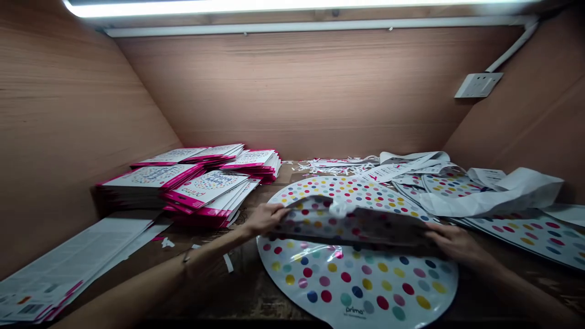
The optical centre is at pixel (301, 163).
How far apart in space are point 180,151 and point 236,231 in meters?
0.516

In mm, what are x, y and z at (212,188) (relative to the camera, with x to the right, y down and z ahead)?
(-242, 90, 389)

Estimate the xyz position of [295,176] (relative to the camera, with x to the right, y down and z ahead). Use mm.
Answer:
(-24, 68, 577)

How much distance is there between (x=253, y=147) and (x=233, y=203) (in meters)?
0.374

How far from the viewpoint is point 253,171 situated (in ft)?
1.633

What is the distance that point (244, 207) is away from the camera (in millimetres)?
420

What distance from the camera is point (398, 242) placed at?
0.294m

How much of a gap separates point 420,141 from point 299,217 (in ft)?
2.663

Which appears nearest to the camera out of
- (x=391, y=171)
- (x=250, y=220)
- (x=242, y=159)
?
(x=250, y=220)

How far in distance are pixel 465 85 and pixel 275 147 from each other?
738 millimetres

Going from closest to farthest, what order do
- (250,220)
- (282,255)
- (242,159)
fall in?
(250,220)
(282,255)
(242,159)

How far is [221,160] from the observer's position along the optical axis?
18.81 inches

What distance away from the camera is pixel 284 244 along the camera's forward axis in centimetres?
31.5

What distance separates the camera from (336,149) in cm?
69.4

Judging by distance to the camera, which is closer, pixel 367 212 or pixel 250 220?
pixel 250 220

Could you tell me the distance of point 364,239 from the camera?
0.994 ft

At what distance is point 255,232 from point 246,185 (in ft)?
0.730

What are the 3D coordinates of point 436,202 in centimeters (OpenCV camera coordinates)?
(37.7, 14.3, 40.1)

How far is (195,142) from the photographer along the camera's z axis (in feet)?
2.078

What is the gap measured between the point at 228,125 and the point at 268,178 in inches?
13.84

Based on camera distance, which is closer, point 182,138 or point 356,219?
point 356,219

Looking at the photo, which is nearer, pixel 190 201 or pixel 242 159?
pixel 190 201

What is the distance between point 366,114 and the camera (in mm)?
608
